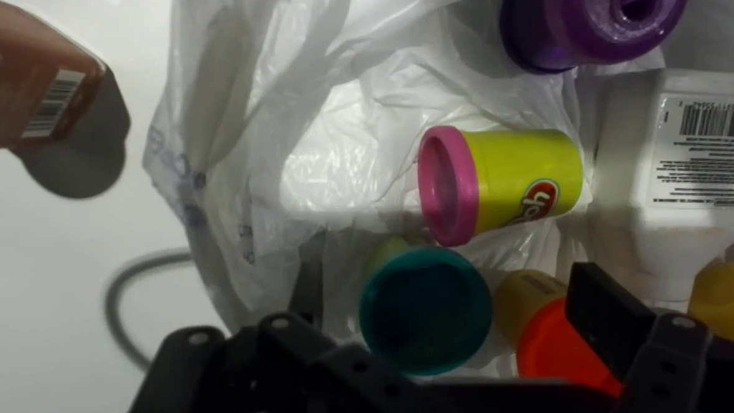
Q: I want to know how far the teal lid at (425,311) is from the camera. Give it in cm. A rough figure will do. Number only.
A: 17
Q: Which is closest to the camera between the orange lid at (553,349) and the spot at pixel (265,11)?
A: spot at pixel (265,11)
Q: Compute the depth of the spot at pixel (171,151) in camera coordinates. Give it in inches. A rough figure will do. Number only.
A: 5
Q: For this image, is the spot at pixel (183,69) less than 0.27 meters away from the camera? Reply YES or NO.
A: YES
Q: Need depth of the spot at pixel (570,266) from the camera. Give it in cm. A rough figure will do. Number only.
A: 23
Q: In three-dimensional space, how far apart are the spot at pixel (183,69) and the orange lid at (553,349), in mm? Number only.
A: 163
